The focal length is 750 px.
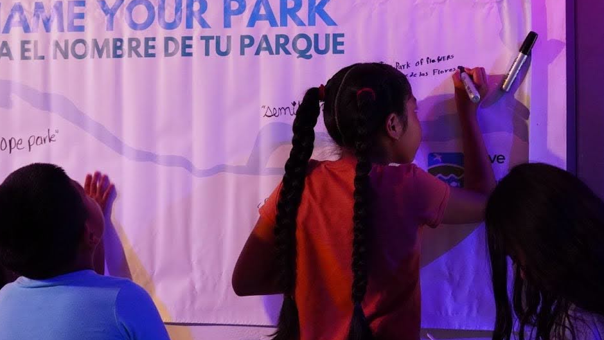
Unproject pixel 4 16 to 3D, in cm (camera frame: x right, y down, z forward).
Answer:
(-74, -39, 195)

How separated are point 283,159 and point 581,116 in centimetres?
70

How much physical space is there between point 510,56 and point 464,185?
0.31 meters

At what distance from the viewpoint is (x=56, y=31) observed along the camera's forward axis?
75.5 inches

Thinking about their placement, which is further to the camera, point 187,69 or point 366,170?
point 187,69

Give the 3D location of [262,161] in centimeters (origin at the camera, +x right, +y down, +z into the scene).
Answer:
(-9, -2, 180)

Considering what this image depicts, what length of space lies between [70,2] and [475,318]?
49.0 inches

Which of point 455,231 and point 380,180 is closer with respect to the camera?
point 380,180

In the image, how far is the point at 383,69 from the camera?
1.49 metres

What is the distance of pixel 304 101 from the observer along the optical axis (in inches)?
58.6

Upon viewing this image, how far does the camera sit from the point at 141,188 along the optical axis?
1874 mm

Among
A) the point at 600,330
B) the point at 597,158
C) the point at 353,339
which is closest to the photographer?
the point at 600,330

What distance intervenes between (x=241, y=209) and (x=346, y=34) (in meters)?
0.49

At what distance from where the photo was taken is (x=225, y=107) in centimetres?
182

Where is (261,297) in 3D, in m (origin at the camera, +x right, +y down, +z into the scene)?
(-0.10, 0.30, 1.80)

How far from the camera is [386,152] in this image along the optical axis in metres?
1.48

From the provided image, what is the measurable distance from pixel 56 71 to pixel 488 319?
47.8 inches

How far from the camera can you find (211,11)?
1.82 meters

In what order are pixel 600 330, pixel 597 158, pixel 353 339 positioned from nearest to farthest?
pixel 600 330
pixel 353 339
pixel 597 158

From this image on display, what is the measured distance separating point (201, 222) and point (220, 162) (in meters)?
0.15

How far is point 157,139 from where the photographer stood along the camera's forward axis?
186 centimetres

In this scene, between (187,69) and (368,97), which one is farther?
(187,69)

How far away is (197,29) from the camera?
1.83 metres
